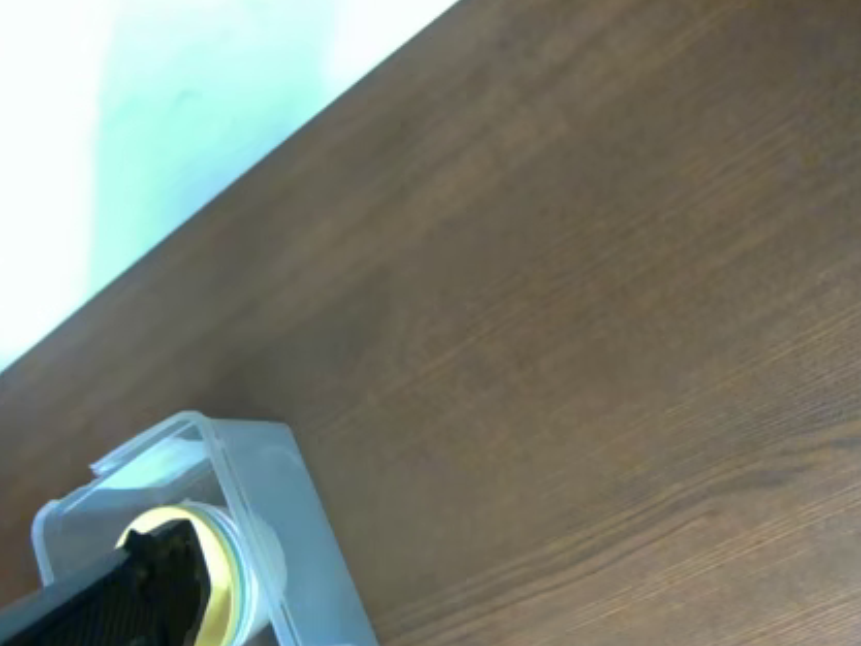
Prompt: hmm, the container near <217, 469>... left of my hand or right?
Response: left

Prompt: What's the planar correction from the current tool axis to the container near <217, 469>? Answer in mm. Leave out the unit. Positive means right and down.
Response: [-205, 206]

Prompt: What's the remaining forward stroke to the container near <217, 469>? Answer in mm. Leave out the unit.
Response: 282

